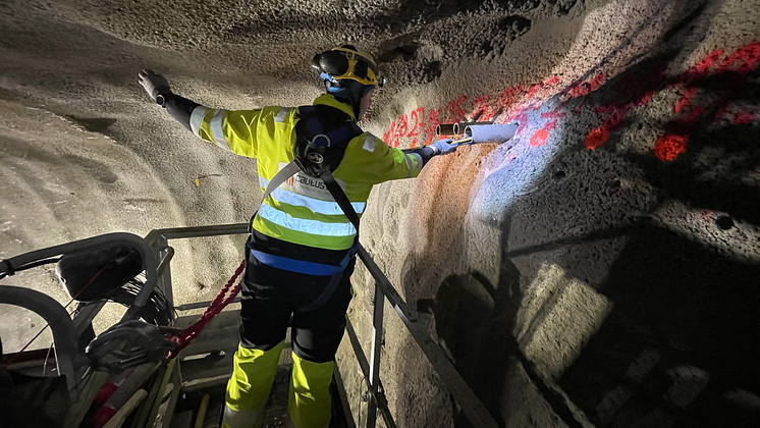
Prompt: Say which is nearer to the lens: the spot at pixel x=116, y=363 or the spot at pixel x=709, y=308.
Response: the spot at pixel x=709, y=308

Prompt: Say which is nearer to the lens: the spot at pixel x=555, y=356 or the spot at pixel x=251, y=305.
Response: the spot at pixel x=555, y=356

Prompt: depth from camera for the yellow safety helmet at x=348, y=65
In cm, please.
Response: 135.7 cm

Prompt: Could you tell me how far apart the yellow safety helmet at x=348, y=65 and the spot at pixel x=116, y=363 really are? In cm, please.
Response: 118.7 cm

